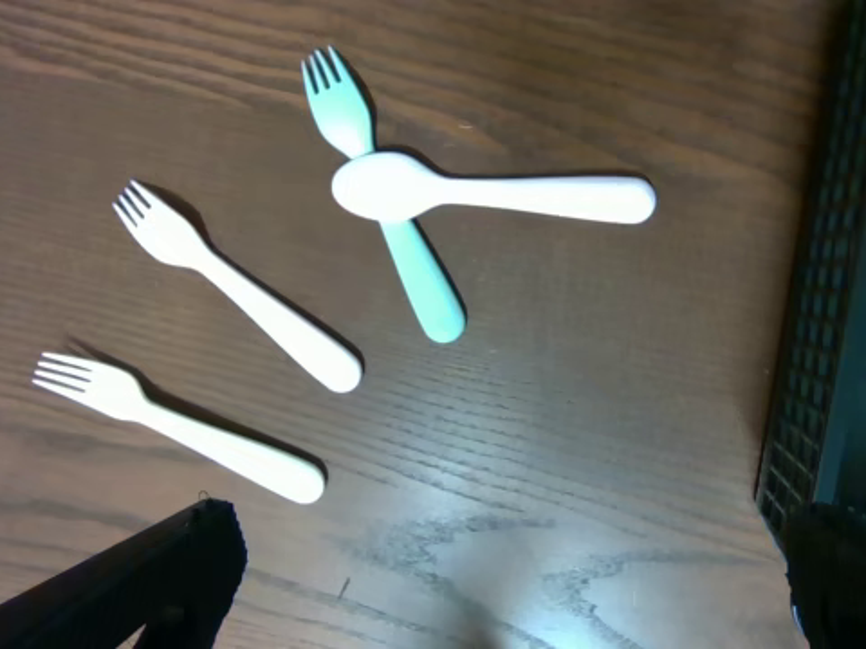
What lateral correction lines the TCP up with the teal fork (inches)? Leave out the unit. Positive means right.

-3.2

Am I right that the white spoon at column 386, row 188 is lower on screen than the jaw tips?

No

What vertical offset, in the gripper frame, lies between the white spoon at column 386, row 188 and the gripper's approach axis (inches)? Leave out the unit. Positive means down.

-0.2

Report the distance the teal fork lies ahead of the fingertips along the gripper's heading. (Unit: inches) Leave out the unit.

9.2

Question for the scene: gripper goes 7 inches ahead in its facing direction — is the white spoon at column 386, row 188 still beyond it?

Yes

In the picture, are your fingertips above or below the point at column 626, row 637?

Above

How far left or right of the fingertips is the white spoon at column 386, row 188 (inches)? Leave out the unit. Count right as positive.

-2.3

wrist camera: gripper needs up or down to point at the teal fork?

up

